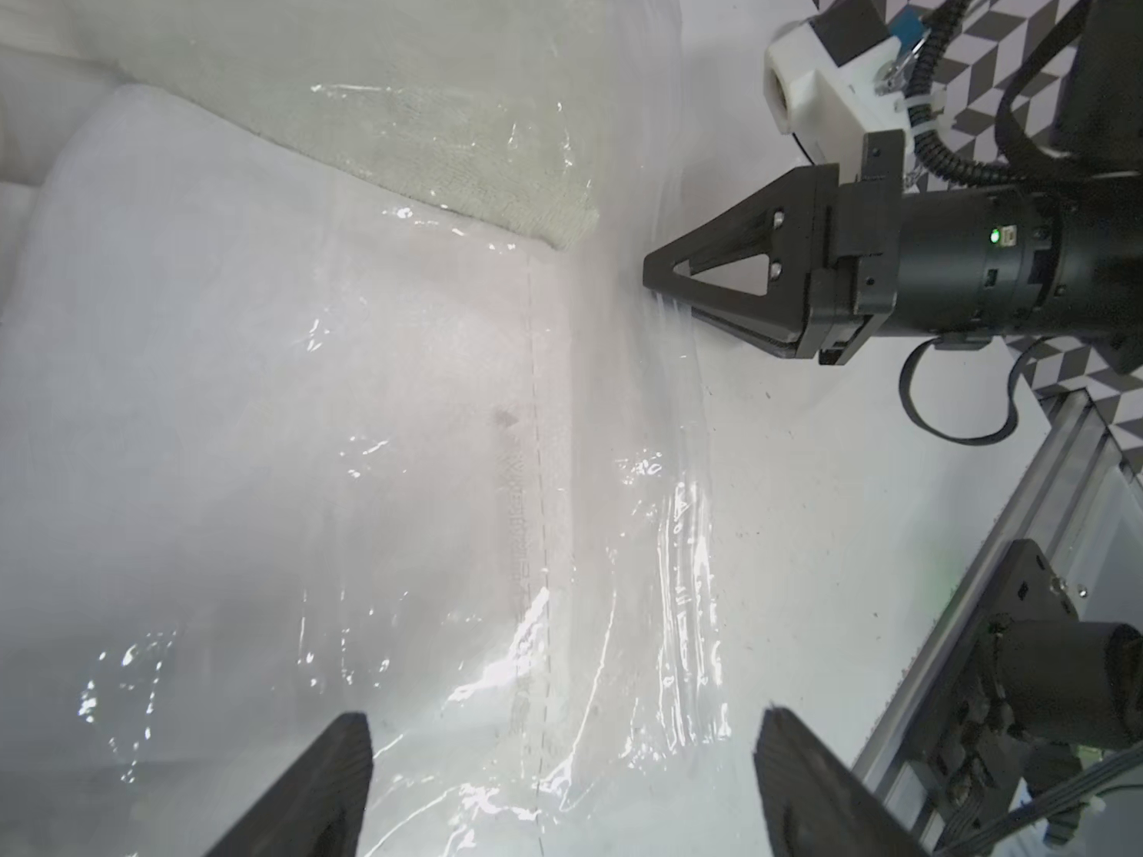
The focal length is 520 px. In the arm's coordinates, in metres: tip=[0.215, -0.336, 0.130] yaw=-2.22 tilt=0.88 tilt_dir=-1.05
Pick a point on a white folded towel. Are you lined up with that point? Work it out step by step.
White folded towel: pixel (237, 431)
Going straight down, the gripper lands at: (415, 663)
Offset right in the picture ~ -0.061 m
Offset up in the picture ~ 0.063 m
Picture right, in the arm's axes = (cos(yaw), sin(yaw)) = (cos(-2.22), sin(-2.22)) = (-0.605, -0.797)
Picture up, in the arm's axes = (-sin(yaw), cos(yaw)) = (0.797, -0.605)
Move = offset right * picture right + offset up * picture up = -0.061 * (-0.605, -0.797) + 0.063 * (0.797, -0.605) = (0.087, 0.011) m
Target = tip + move = (0.215, -0.336) + (0.087, 0.011) = (0.302, -0.325) m
Length of the move = sqrt(0.087**2 + 0.011**2) = 0.088 m
Lined up (within 0.02 m)? 0.088 >= 0.02, so no
